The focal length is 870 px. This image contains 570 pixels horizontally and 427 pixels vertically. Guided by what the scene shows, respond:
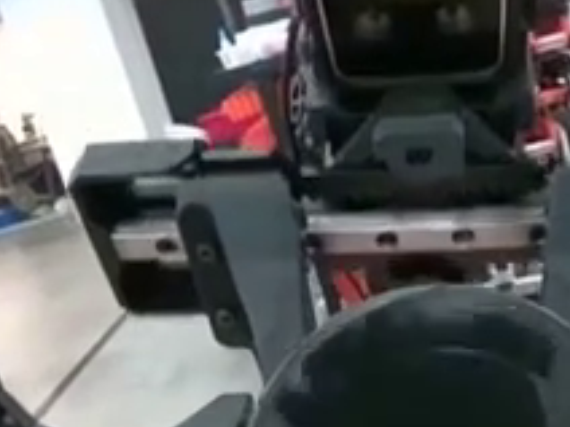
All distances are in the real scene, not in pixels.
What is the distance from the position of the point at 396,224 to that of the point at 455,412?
0.141 metres

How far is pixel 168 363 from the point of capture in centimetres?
386.1

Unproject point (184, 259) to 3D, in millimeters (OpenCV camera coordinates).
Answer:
(-27, 13, 240)

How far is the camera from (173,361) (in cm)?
387.6

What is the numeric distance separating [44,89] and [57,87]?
8.2cm

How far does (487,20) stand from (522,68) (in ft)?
0.068

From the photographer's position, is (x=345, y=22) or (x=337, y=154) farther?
(x=337, y=154)

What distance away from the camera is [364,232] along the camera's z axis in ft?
0.730

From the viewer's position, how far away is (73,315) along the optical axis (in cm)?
502.6

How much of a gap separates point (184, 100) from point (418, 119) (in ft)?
15.672

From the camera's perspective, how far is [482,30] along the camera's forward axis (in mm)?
205

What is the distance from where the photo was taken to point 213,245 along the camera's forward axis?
0.699 feet

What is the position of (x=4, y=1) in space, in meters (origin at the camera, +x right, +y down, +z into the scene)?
(-1.637, -1.237, 5.322)

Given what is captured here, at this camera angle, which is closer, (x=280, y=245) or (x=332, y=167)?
(x=280, y=245)

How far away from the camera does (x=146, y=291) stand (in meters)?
0.248

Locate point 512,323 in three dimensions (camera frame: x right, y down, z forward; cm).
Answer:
(2.2, 1.1, 8.3)

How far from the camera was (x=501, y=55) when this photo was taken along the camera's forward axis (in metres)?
0.212

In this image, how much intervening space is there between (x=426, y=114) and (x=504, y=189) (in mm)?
27

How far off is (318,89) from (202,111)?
474.6 cm

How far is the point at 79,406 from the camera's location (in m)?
3.681
